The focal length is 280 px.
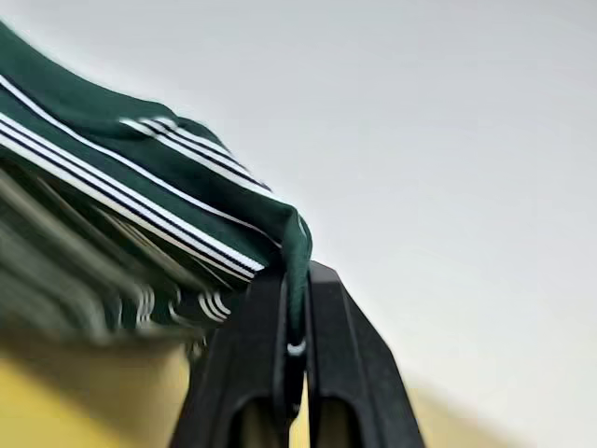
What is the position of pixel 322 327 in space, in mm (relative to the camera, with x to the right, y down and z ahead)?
(5, 20, 65)

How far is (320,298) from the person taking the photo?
7.0cm

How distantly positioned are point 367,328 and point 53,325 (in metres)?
0.221

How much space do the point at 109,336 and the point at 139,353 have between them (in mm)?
23

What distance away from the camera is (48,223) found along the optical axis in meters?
0.158

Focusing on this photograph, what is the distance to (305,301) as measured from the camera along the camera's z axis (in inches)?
2.77

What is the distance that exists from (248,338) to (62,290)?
185 millimetres

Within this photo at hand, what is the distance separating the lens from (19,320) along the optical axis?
181mm

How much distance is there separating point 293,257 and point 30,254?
0.184 meters

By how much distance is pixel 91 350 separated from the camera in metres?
0.193

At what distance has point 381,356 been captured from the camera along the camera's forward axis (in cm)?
6.1

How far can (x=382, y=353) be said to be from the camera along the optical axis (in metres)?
0.062

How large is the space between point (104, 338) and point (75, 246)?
0.228ft

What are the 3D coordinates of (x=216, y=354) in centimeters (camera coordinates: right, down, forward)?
(-1.8, 2.5, 6.3)

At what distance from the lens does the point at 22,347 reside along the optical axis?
0.180 metres

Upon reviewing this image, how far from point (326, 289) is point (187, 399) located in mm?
39

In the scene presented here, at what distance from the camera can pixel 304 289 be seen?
0.241 feet

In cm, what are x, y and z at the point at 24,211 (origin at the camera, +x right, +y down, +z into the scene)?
(-15.1, -1.6, 15.5)
